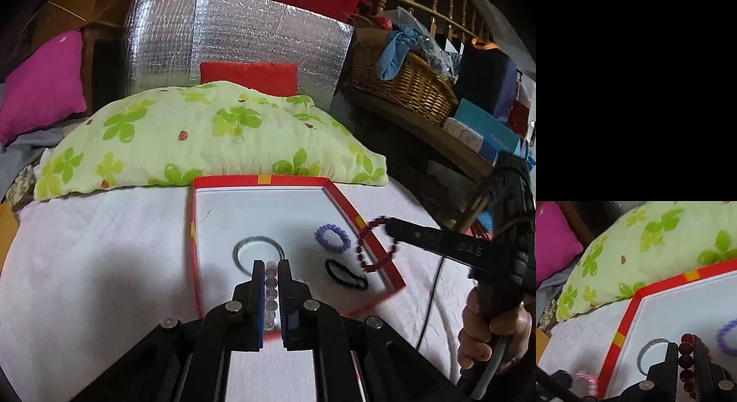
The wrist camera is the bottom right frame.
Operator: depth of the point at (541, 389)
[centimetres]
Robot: approximately 16.4 cm
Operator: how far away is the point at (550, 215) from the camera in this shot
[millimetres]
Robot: approximately 800 mm
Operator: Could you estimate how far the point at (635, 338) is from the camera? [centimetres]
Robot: approximately 34.5 cm
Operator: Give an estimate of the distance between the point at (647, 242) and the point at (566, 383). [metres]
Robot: approximately 0.317 m
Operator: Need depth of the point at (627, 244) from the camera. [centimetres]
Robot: approximately 43.9 cm
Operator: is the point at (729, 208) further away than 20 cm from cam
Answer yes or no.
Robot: yes
